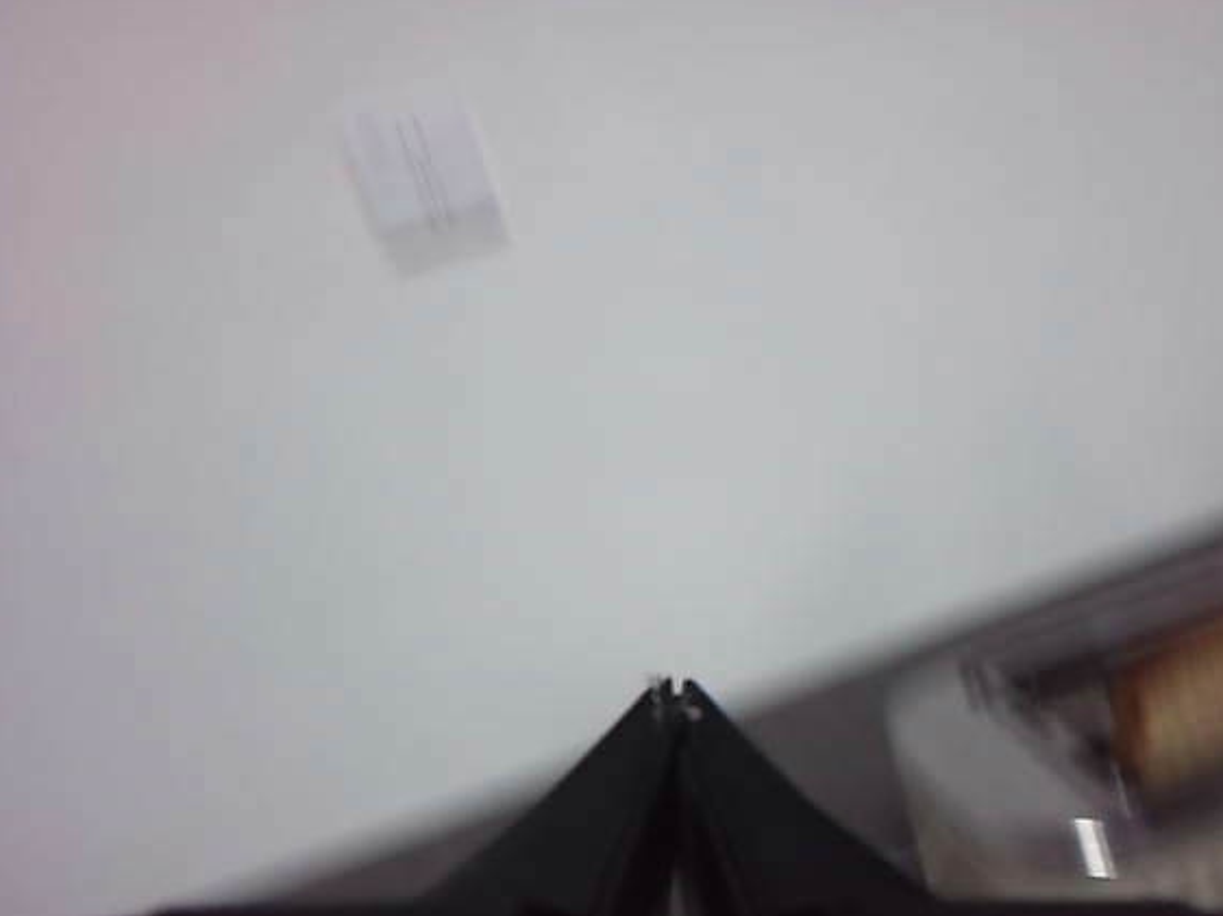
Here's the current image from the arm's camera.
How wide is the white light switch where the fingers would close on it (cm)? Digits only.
9.5
